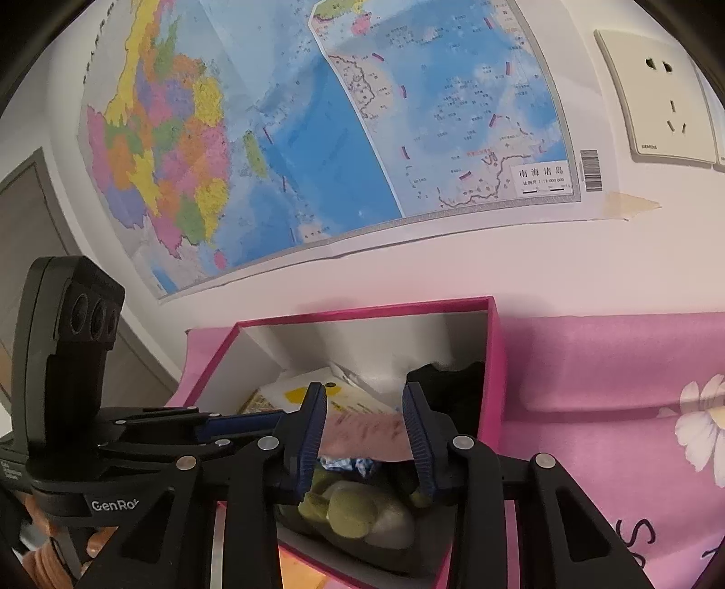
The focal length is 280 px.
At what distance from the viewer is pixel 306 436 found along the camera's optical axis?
85mm

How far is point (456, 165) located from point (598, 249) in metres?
0.116

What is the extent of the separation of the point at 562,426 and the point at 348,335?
0.198 meters

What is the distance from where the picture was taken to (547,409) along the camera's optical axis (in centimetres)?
18.0

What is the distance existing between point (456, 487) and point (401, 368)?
188mm

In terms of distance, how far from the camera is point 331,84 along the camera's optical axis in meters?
0.142

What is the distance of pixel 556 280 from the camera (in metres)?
0.173

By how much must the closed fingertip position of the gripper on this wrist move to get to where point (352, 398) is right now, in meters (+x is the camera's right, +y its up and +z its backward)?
(-0.011, -0.035, -0.116)

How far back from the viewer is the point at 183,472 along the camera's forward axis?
5.9cm

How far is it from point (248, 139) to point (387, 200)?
141 mm

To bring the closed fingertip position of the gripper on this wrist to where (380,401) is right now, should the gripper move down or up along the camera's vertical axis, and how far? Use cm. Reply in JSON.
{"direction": "down", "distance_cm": 4.2}

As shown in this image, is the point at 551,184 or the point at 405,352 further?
the point at 405,352

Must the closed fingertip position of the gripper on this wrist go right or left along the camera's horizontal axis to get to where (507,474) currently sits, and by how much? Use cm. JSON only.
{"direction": "right", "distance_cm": 3.9}

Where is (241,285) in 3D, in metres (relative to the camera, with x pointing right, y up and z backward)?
(-0.175, 0.048, -0.368)

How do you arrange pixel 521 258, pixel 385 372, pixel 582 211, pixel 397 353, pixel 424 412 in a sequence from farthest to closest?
1. pixel 385 372
2. pixel 397 353
3. pixel 521 258
4. pixel 582 211
5. pixel 424 412

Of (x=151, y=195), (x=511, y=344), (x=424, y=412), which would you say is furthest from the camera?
(x=151, y=195)

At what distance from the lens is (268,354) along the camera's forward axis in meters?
0.345

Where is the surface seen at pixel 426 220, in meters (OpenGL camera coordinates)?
(0.046, 0.073, -0.194)

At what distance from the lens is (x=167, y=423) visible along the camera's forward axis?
12.3cm

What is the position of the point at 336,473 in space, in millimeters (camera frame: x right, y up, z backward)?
(-19, -110, -176)

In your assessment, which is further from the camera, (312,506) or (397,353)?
(397,353)

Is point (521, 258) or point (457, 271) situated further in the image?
point (457, 271)

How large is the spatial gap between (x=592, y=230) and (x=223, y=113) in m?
0.317

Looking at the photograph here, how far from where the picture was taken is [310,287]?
30.6 cm

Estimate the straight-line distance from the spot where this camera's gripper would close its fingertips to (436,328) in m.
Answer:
0.090

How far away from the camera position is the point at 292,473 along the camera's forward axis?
7.0 centimetres

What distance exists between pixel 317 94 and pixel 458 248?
15.8cm
